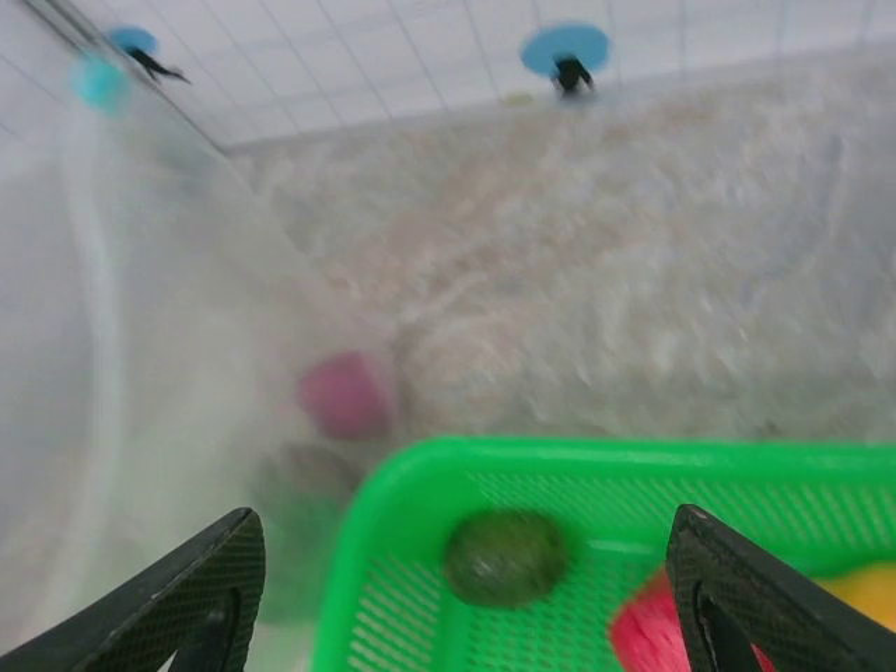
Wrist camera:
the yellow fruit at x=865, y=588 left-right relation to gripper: Right
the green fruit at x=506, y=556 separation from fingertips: 23.2 cm
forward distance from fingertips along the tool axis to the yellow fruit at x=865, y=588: 10.8 cm
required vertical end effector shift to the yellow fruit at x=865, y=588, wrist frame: Down: 14.4 cm
